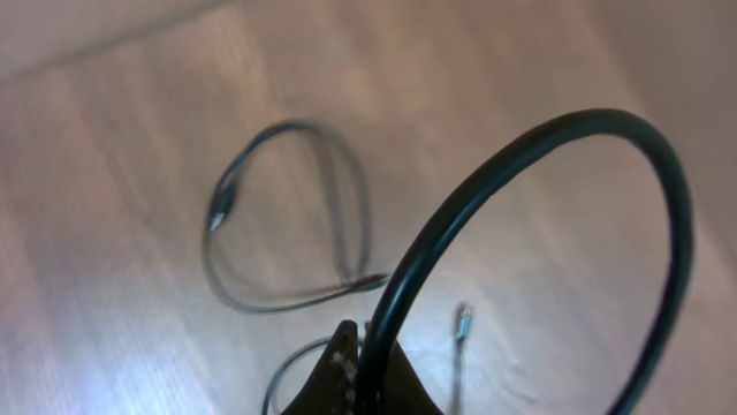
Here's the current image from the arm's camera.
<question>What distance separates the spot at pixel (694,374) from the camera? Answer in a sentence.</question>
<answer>The estimated depth of the spot at pixel (694,374) from the camera is 38.7 cm.</answer>
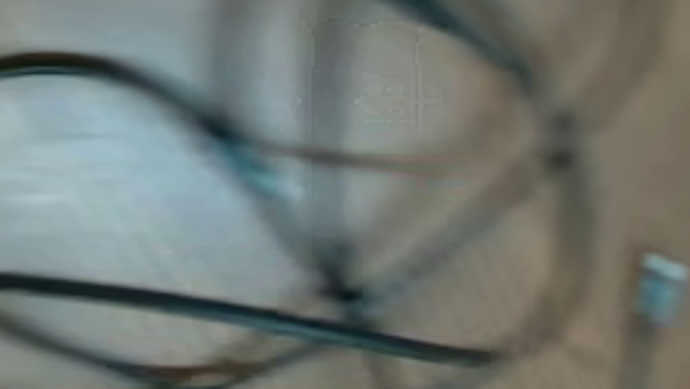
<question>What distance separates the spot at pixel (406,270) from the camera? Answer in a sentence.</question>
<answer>The estimated depth of the spot at pixel (406,270) from the camera is 31.4 cm.</answer>
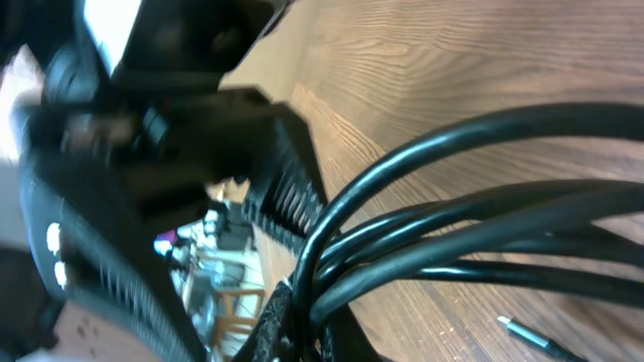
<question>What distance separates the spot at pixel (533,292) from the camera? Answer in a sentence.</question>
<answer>The estimated depth of the spot at pixel (533,292) from the camera is 20.1 cm.</answer>
